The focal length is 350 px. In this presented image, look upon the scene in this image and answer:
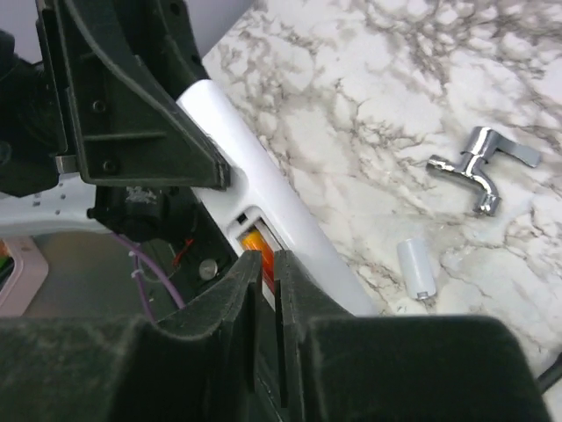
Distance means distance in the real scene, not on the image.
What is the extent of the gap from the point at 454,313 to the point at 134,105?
0.326 metres

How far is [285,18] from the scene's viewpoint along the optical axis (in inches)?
21.17

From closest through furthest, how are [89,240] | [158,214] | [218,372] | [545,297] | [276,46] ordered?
[218,372], [545,297], [158,214], [276,46], [89,240]

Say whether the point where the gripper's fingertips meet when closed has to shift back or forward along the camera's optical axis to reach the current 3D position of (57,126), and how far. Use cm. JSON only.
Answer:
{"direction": "forward", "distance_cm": 3.3}

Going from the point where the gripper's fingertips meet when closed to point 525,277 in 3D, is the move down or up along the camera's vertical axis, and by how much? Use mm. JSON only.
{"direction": "down", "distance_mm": 40}

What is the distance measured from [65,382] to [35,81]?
250 millimetres

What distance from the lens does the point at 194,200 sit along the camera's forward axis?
1.674 feet

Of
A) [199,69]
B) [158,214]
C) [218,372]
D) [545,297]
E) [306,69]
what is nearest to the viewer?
[218,372]

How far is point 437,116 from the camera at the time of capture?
39.0cm

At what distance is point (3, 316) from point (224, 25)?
65.3cm

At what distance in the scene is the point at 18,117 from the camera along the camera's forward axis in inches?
9.40

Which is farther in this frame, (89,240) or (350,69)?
(89,240)

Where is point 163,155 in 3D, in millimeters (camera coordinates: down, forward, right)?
(-27, 163, -57)

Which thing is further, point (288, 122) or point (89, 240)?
point (89, 240)

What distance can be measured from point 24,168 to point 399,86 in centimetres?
39.5

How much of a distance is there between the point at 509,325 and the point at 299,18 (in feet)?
1.604

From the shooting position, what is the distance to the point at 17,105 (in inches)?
9.13

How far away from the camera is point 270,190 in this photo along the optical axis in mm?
152

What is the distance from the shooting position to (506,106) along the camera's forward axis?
0.359 metres

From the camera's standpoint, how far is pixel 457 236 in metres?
0.349

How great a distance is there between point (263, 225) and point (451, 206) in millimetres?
275

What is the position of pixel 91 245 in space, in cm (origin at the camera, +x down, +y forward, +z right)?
(5.8, 60.3, -33.7)

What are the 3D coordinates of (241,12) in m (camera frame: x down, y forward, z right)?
(-0.363, 0.621, -0.075)

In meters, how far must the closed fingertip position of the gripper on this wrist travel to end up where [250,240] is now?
0.016

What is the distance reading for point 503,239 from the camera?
0.329 m

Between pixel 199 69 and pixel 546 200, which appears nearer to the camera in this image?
pixel 199 69

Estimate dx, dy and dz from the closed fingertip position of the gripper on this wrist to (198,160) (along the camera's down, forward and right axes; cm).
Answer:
(-4.3, 0.2, -3.1)
